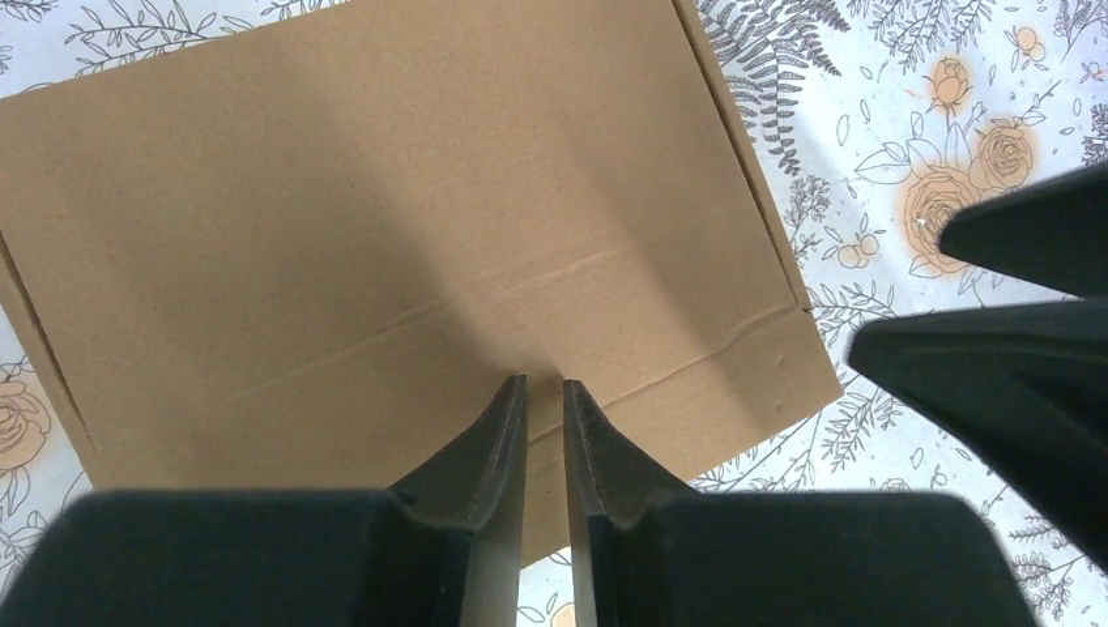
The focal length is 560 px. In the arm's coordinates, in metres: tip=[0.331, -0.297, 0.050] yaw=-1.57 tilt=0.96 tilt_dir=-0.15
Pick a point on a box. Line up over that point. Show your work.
Box: at (382, 203)
Where the gripper would land: (544, 389)
Error right in the image ≈ -0.045 m
Error up in the image ≈ 0.050 m
Image right, in the arm's axes = (cos(yaw), sin(yaw)) = (cos(-1.57), sin(-1.57)) = (0.001, -1.000)
Image up, in the arm's axes = (-sin(yaw), cos(yaw)) = (1.000, 0.001)
Move = error right * image right + error up * image up = -0.045 * (0.001, -1.000) + 0.050 * (1.000, 0.001) = (0.050, 0.045) m
New position = tip + move = (0.331, -0.297) + (0.050, 0.045) = (0.381, -0.252) m
Distance to move = sqrt(0.050^2 + 0.045^2) = 0.067 m
Lined up already (within 0.02 m)? 0.067 >= 0.02, so no
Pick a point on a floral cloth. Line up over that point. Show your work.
Floral cloth: at (921, 103)
Where the gripper would land: (544, 389)
Error right in the image ≈ 0.161 m
Error up in the image ≈ 0.113 m
Image right, in the arm's axes = (cos(yaw), sin(yaw)) = (cos(-1.57), sin(-1.57)) = (0.001, -1.000)
Image up, in the arm's axes = (-sin(yaw), cos(yaw)) = (1.000, 0.001)
Move = error right * image right + error up * image up = 0.161 * (0.001, -1.000) + 0.113 * (1.000, 0.001) = (0.113, -0.161) m
New position = tip + move = (0.331, -0.297) + (0.113, -0.161) = (0.444, -0.458) m
Distance to move = sqrt(0.113^2 + (-0.161)^2) = 0.197 m
Lined up already (within 0.02 m)? 0.197 >= 0.02, so no
